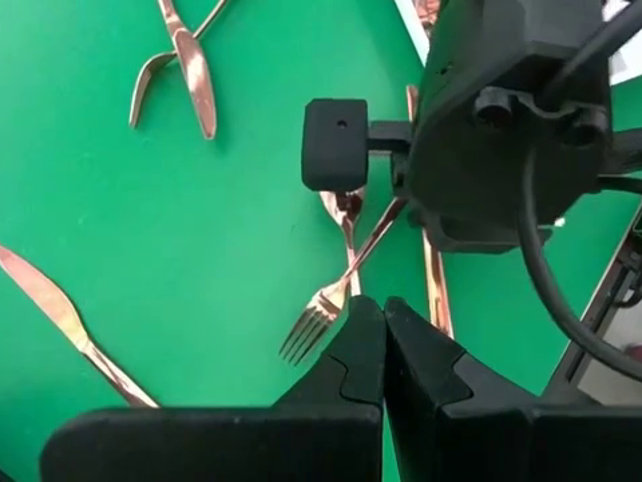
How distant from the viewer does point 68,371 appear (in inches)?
12.95

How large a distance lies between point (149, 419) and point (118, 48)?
1.356 feet

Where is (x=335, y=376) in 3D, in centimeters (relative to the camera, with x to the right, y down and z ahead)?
(0.2, 2.1, 6.6)

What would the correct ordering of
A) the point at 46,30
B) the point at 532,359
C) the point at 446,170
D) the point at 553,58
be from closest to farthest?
the point at 553,58 < the point at 446,170 < the point at 532,359 < the point at 46,30

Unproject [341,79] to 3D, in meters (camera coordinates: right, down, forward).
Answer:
(0.018, -0.133, 0.359)

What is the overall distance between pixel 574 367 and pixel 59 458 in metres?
0.357

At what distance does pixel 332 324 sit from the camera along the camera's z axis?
0.323 m

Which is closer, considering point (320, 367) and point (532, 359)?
point (320, 367)

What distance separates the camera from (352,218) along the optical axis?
332mm

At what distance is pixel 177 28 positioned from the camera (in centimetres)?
36.5

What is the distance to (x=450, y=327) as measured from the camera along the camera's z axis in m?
0.313

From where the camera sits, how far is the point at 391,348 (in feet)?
0.273

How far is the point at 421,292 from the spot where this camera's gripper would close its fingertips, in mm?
226

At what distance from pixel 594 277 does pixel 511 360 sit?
0.091 meters

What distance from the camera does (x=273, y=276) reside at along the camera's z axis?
1.096 ft

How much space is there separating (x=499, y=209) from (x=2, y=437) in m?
0.376

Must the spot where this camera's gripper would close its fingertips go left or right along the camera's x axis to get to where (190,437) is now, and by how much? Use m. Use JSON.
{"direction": "left", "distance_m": 0.025}

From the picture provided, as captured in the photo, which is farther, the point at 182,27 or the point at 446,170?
the point at 182,27

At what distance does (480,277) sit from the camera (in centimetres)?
32.4

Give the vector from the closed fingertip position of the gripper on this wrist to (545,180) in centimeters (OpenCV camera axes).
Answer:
(6.8, -4.2, 4.6)

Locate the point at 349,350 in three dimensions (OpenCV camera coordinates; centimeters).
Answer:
(0.5, 1.9, 7.5)

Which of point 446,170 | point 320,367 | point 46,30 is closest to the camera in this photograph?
point 320,367

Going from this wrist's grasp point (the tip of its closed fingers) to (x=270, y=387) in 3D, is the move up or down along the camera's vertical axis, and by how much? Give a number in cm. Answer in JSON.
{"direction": "down", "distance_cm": 8.8}

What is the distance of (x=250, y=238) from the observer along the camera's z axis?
0.340 metres

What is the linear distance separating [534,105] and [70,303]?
34.1 centimetres

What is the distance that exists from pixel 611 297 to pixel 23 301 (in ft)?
1.482

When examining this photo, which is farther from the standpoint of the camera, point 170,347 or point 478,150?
point 170,347
